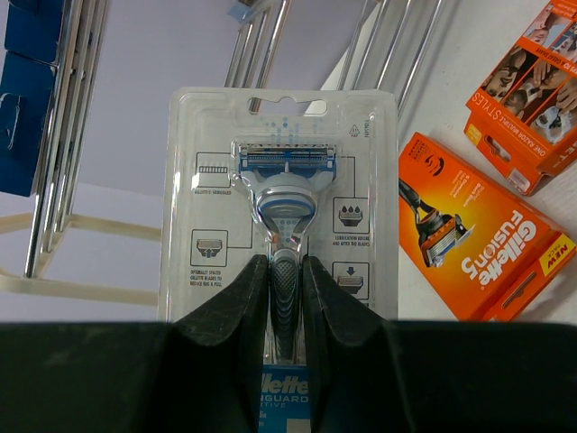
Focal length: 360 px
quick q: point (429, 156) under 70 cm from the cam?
Yes
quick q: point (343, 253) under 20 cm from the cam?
Yes
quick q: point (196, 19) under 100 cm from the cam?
Yes
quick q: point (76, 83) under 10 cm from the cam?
No
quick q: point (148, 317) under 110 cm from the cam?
Yes
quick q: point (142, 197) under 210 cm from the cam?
Yes
